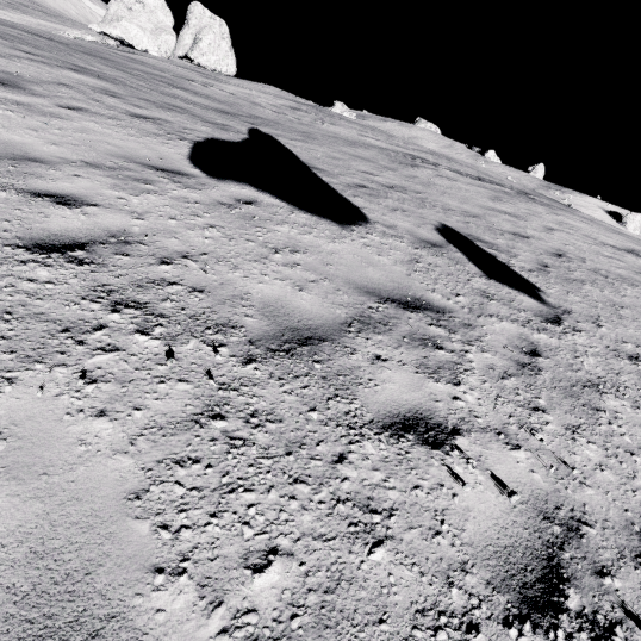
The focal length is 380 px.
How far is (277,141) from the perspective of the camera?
1056 centimetres

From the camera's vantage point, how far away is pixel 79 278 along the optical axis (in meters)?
2.90

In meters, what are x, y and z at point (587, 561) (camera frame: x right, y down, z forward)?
(1.54, 1.40, 2.26)

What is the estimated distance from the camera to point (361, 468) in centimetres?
228

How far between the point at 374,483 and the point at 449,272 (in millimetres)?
4141

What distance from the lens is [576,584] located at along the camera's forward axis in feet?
6.91

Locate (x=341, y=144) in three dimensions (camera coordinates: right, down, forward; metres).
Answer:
(0.67, -6.00, 13.40)

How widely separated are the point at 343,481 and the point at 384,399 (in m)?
0.86

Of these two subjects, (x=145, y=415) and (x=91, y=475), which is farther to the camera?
(x=145, y=415)

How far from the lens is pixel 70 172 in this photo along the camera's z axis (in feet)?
14.7

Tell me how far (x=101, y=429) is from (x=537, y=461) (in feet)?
9.60

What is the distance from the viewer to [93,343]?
94.3 inches

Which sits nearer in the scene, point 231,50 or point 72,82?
point 72,82

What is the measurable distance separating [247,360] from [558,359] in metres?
3.58

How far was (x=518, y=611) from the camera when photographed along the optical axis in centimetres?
188

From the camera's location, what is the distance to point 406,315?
4.14 m

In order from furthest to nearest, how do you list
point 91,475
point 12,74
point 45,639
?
point 12,74 → point 91,475 → point 45,639

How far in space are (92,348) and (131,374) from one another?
1.12 ft

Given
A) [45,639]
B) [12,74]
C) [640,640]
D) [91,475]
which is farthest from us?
[12,74]

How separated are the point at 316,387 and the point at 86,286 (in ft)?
6.33

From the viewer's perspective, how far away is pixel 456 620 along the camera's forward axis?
5.73 ft

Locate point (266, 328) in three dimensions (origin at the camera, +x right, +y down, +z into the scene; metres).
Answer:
(-0.46, 0.07, 3.14)
